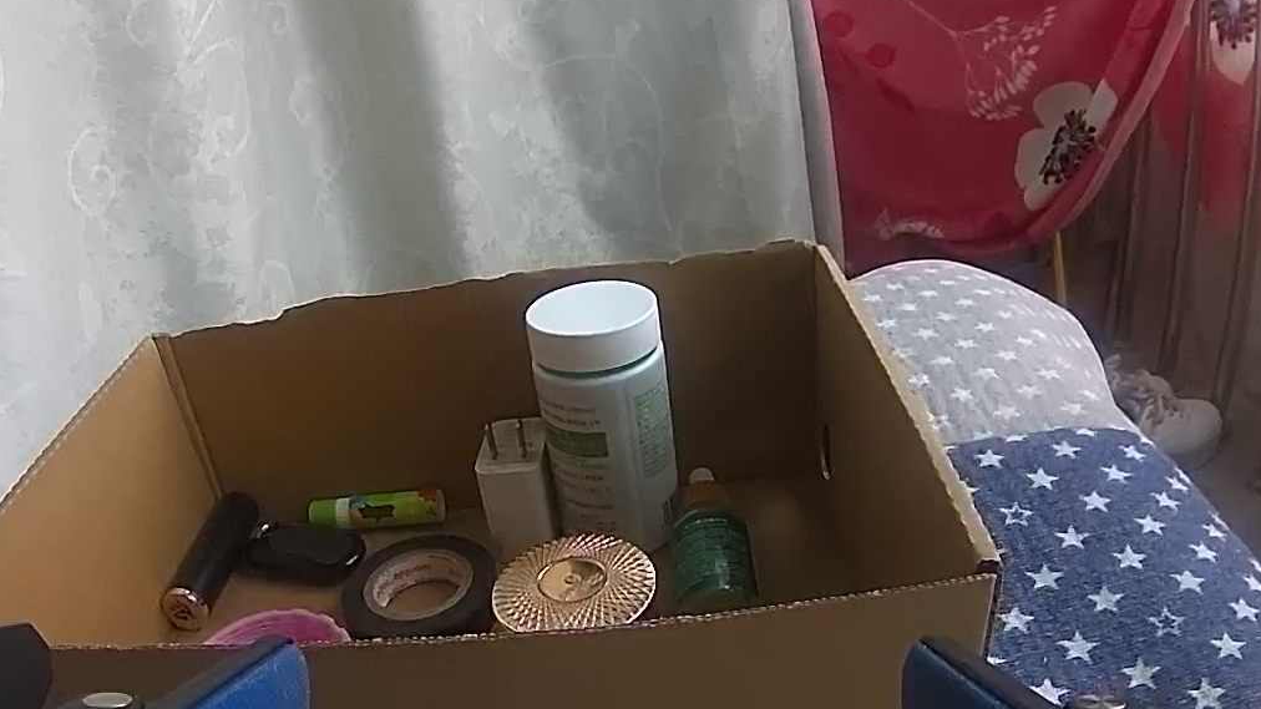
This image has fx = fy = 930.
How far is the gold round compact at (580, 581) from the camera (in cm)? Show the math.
Physical size ~ 5.4 cm
Edges: (494, 585), (655, 579)
Apparent size = sqrt((655 - 494)**2 + (585 - 579)**2) = 161 px
Depth = focal length * physical size / apparent size = 930 * 5.4 / 161 = 31.2 cm
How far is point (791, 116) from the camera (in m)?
1.11
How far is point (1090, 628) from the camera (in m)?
0.30
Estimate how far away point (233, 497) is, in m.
0.42
